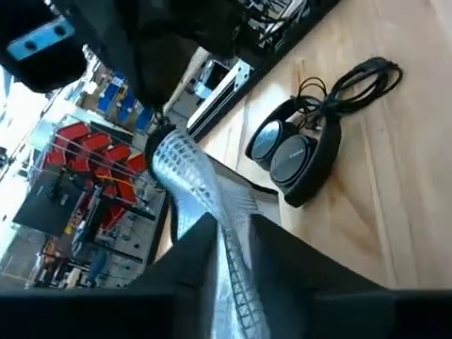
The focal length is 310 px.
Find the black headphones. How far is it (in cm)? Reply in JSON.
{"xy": [296, 155], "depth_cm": 34.4}
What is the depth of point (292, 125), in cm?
40.4
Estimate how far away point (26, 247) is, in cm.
402.1
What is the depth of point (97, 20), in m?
0.14
